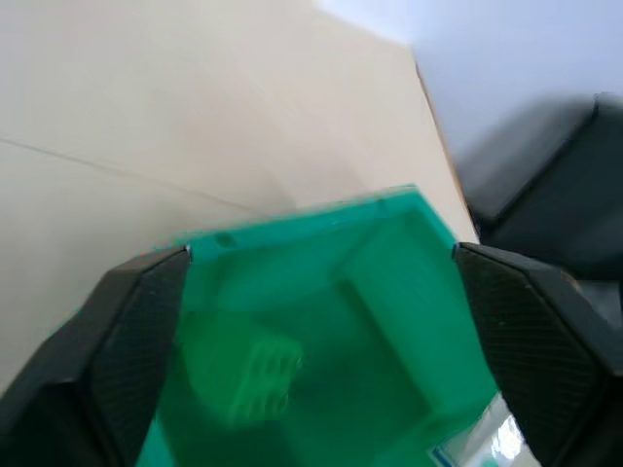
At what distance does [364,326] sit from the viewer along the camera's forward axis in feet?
0.90

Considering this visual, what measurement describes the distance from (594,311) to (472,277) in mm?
30

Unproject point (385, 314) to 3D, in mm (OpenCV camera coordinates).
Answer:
(57, 58, 275)

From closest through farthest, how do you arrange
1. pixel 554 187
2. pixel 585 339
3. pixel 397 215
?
1. pixel 585 339
2. pixel 397 215
3. pixel 554 187

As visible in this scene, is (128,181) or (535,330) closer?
(535,330)

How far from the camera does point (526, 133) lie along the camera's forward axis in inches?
32.35

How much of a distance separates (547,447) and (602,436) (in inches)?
0.40

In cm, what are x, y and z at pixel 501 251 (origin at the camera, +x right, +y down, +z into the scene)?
(4.5, 0.4, 8.7)

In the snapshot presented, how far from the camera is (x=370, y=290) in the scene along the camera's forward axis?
277 mm

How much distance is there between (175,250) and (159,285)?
0.02m

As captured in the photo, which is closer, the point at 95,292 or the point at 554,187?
the point at 95,292

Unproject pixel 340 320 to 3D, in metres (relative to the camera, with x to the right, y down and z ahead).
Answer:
(0.023, 0.061, 0.268)

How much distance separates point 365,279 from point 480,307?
19.0 cm

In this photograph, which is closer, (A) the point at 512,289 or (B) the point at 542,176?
(A) the point at 512,289

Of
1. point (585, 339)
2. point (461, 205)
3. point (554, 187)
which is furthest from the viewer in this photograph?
point (554, 187)

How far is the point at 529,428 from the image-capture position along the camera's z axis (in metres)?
0.07

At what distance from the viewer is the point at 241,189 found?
1.019ft

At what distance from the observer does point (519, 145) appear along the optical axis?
83.6 centimetres

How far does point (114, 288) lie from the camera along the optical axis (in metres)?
0.07

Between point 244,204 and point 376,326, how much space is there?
0.14m

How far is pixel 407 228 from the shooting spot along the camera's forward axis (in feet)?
0.80

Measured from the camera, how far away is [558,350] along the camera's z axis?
2.48 inches

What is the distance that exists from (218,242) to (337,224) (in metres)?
0.08
